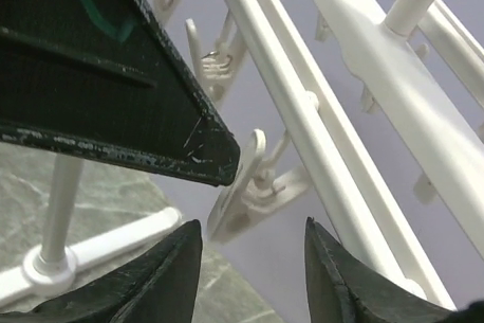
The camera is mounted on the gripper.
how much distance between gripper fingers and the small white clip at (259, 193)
0.6 in
